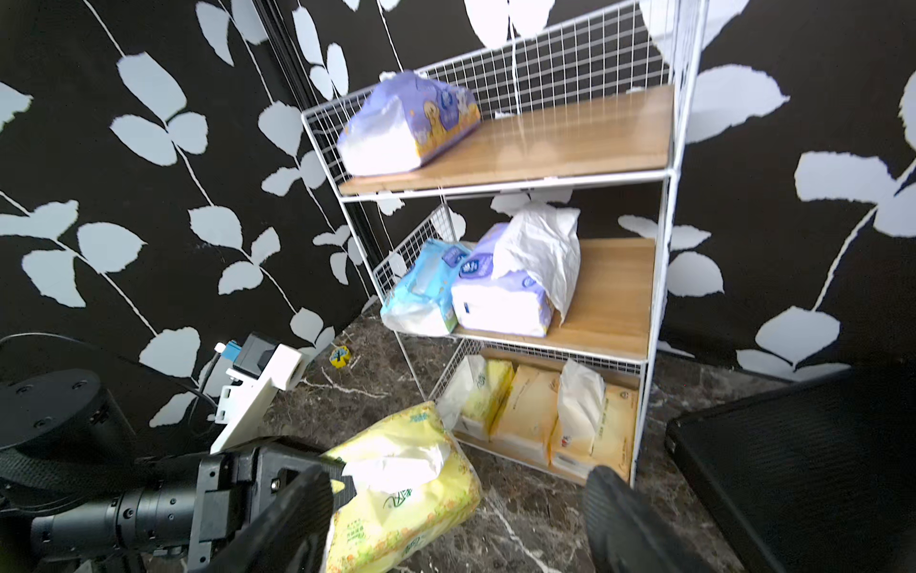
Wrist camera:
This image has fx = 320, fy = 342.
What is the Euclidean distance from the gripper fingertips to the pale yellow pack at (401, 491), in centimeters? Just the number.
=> 17.7
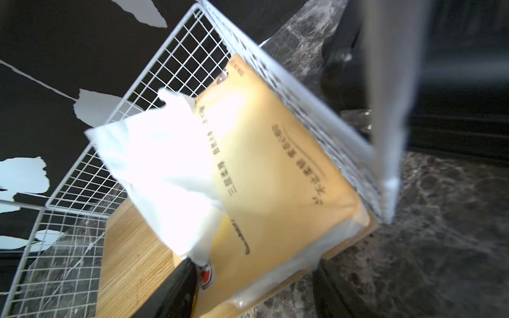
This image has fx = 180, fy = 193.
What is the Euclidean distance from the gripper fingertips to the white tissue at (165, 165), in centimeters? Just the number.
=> 7.0
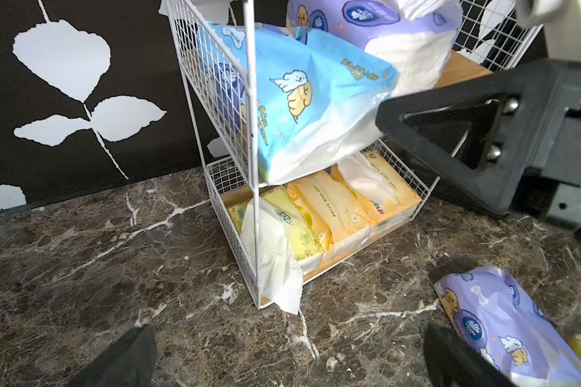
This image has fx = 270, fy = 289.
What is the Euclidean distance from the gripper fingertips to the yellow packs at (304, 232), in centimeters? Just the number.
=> 26.5
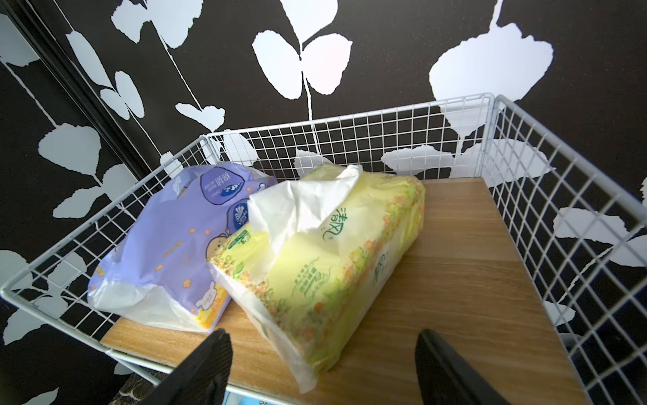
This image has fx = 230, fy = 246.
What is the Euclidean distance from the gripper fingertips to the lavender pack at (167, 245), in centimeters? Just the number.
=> 10.6
